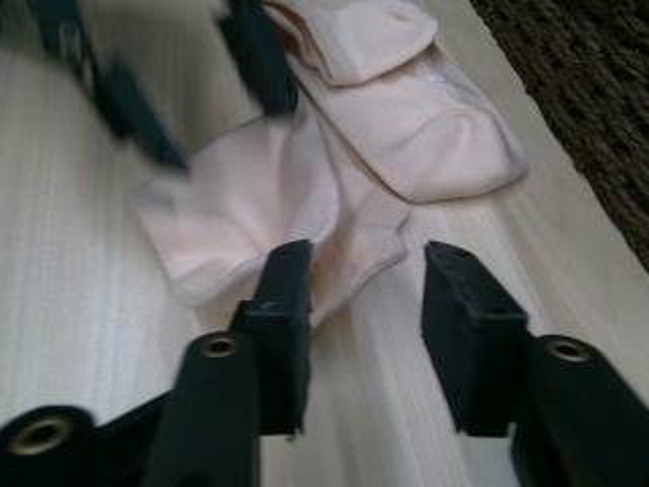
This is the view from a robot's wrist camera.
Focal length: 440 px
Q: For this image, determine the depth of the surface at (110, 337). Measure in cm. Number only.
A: 15
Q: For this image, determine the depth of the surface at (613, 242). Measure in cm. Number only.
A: 18
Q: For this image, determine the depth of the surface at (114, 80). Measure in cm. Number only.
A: 12
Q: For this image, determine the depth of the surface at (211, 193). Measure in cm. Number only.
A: 17
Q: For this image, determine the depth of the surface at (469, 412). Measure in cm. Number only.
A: 7
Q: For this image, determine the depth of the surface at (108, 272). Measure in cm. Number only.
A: 16
